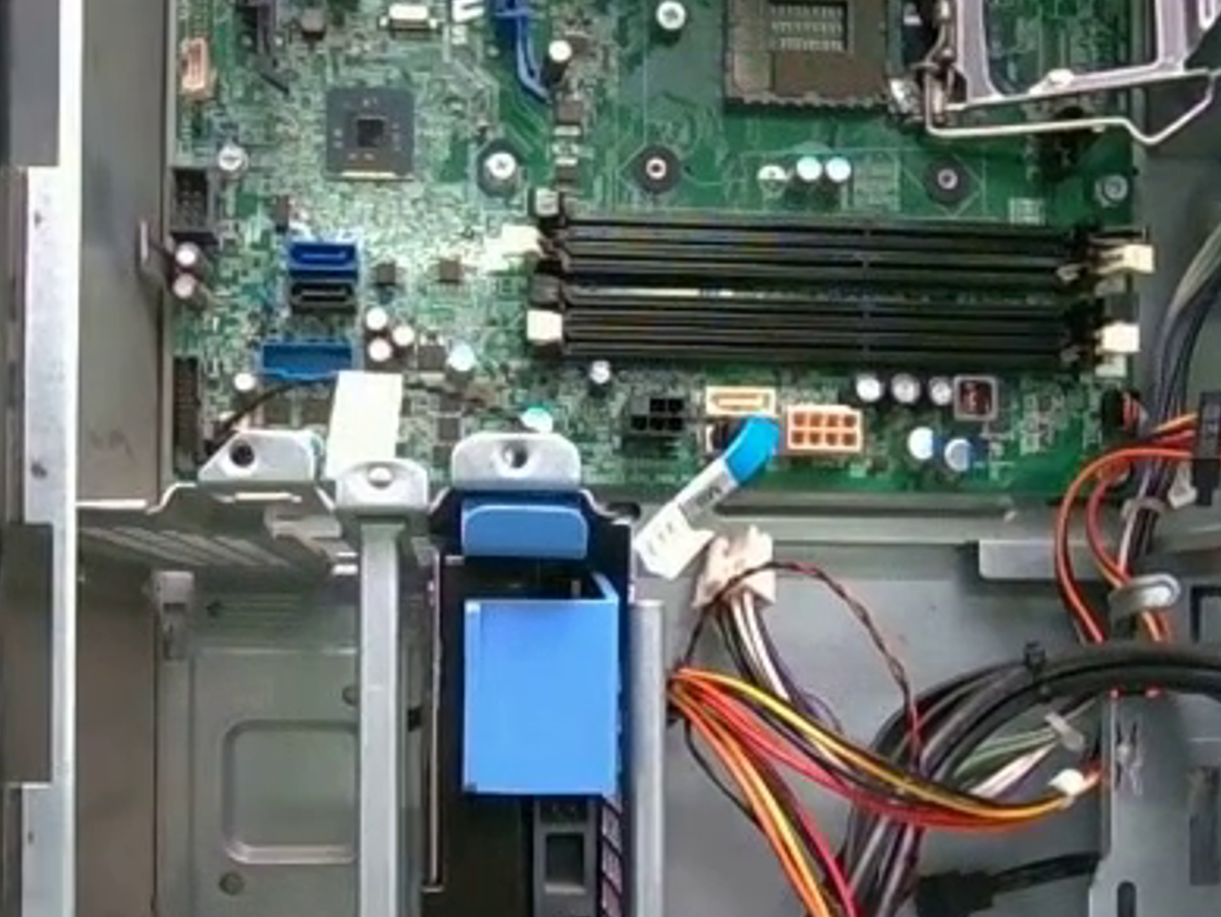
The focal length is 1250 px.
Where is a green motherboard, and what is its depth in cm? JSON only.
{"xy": [510, 102], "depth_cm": 31.3}
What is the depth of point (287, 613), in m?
0.322
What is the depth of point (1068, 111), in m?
0.310
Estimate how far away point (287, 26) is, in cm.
30.9
